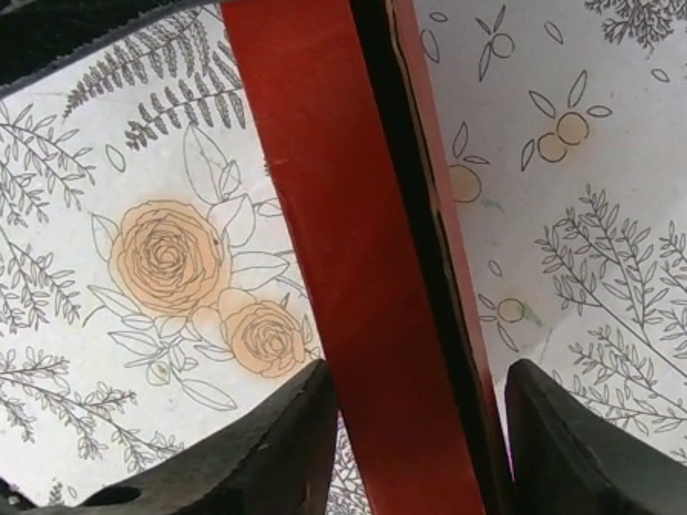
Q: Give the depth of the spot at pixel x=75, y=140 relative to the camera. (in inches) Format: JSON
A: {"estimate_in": 8.8}
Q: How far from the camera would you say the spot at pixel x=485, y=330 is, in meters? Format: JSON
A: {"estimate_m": 0.210}
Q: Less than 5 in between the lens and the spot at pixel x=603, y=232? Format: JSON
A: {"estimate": false}
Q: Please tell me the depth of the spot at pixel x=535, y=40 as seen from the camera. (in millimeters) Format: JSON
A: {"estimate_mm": 188}
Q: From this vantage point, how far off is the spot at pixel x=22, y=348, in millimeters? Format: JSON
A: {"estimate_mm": 246}
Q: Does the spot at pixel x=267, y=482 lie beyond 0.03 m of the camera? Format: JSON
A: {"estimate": true}
